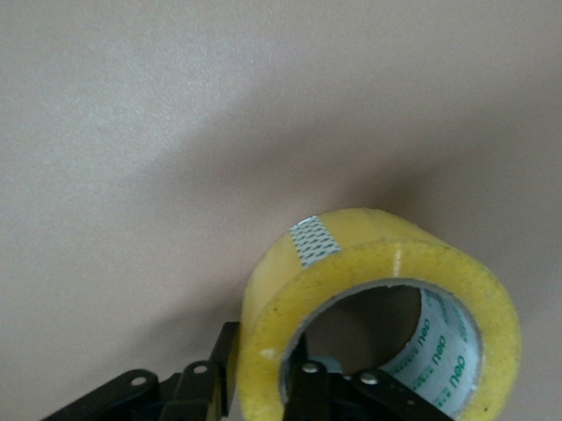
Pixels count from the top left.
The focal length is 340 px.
distance camera point x=279, y=72
Measure in inches. Round it. Don't use digits. Answer: six inches
How far does the camera sit from point x=357, y=165, in inches? Round it. Don't use digits. Answer: six inches
How far from the camera would you say point x=24, y=252 is, in inches? Round it. Don't use digits. Answer: six inches
Between point x=64, y=231 and point x=377, y=399, which is nearer the lens? Answer: point x=377, y=399
Looking at this photo, what's the depth of point x=428, y=217, in inches? Round it. Don't use digits. Answer: six inches
